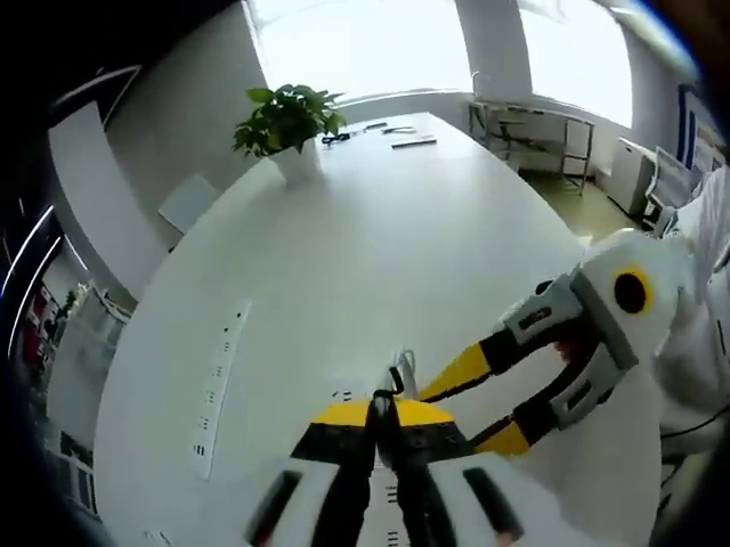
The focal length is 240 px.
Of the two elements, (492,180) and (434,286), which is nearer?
(434,286)

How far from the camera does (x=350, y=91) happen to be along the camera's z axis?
1583mm

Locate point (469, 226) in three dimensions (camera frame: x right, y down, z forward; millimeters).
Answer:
(160, -104, 386)

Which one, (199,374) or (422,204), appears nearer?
(199,374)

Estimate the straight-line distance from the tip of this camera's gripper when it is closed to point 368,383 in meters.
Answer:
0.13

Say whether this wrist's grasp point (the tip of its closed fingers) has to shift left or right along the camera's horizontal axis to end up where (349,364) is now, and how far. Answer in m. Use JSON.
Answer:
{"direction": "left", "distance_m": 0.028}

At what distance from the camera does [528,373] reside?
0.21 metres

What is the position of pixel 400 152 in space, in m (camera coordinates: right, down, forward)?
(0.083, -0.457, 0.727)

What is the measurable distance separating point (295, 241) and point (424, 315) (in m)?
0.31

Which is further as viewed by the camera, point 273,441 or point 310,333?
point 310,333

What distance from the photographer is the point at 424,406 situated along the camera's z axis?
0.10 meters

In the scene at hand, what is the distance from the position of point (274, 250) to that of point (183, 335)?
262 mm

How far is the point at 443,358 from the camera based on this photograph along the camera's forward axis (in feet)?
0.80

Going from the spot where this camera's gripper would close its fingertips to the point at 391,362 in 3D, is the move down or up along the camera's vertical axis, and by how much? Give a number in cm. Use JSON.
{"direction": "down", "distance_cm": 3.3}

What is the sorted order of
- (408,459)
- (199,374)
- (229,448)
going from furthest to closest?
(199,374)
(229,448)
(408,459)

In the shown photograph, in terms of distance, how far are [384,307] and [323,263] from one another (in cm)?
14.6

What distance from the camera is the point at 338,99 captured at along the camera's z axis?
163.2cm

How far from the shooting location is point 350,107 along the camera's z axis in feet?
5.34

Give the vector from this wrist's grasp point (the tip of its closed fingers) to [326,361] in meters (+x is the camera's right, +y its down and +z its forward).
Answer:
(-0.056, 0.038, 0.146)

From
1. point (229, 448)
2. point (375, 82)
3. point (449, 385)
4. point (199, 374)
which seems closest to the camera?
point (449, 385)

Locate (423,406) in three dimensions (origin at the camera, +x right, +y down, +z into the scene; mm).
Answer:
(21, 52, 95)

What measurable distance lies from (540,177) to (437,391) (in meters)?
2.57

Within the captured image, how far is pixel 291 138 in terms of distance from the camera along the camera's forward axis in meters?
0.58

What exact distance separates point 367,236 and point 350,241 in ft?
0.10

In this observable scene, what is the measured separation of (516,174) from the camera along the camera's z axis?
49.6 cm

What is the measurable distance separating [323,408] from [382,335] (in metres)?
0.11

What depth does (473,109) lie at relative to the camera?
147.1 centimetres
